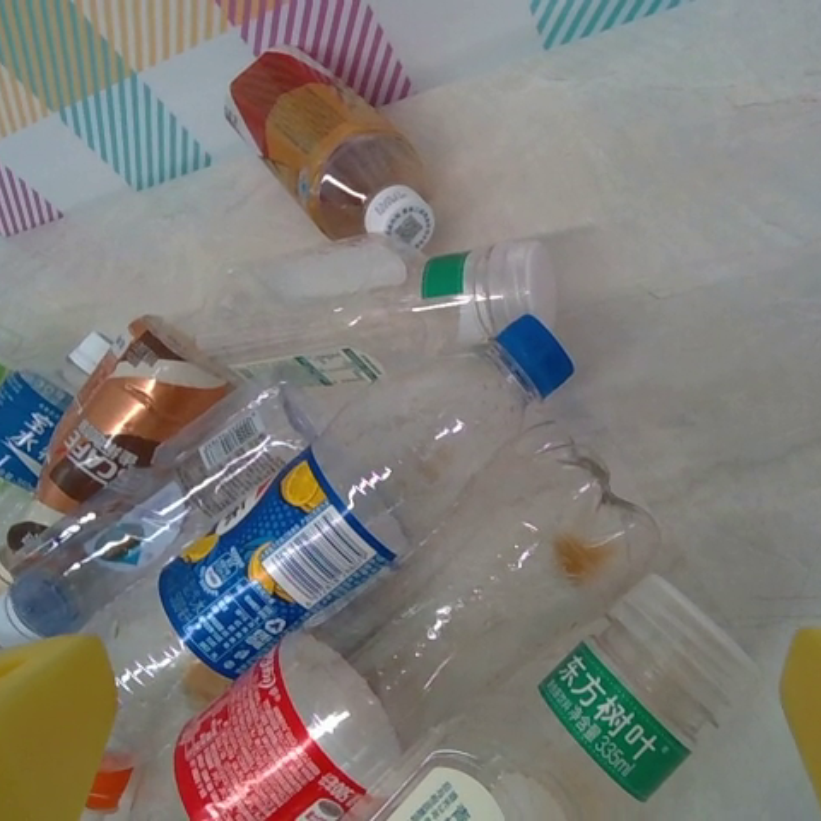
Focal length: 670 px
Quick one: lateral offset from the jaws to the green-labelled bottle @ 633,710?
right: 4.9 centimeters
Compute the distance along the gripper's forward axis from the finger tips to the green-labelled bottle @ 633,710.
approximately 5.2 centimeters
